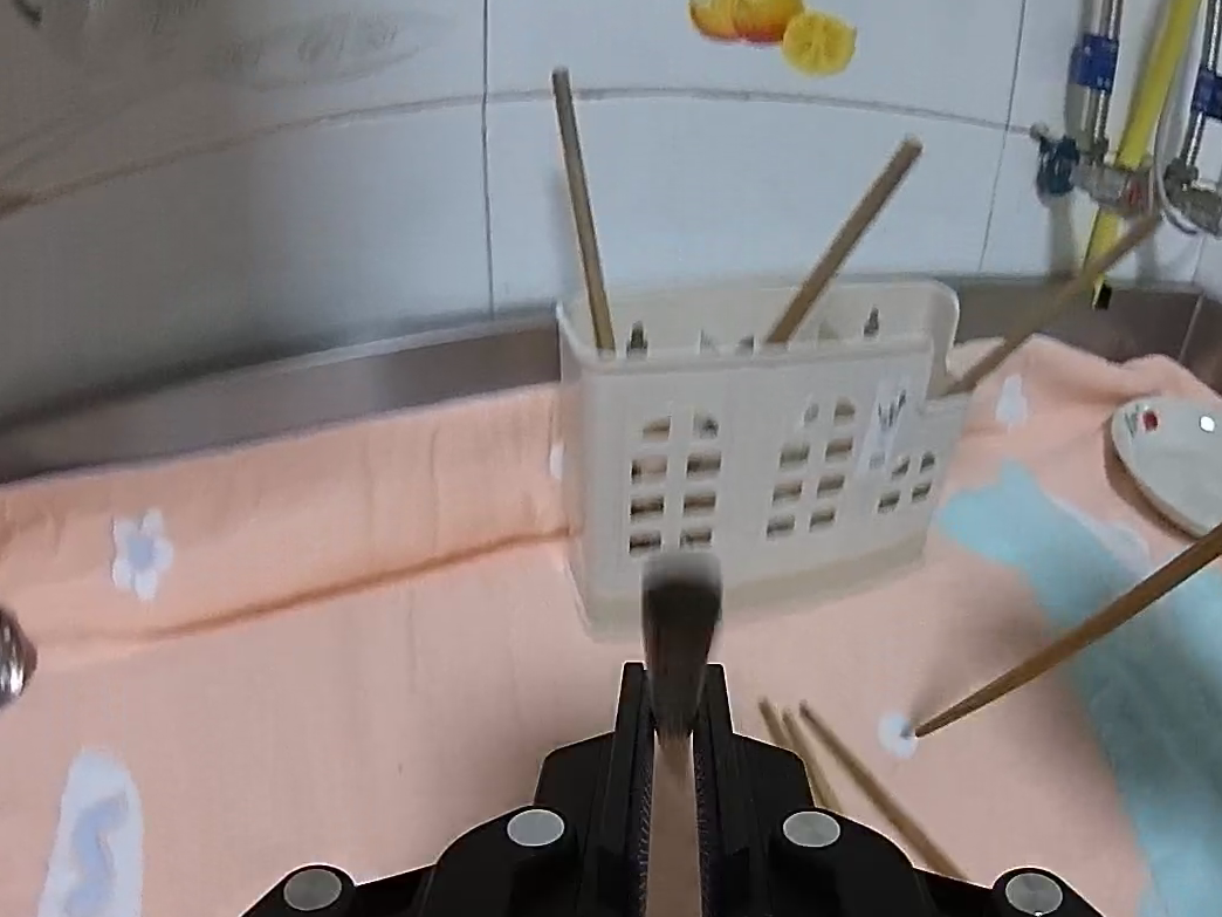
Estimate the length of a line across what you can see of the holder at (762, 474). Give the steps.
Physical span ≈ 15.3 cm
Edge pixels: (750, 281), (778, 603)
Span in pixels = sqrt((778 - 750)^2 + (603 - 281)^2) = 323 px
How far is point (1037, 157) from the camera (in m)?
0.415
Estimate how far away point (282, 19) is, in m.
0.227
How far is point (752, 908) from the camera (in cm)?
7.0
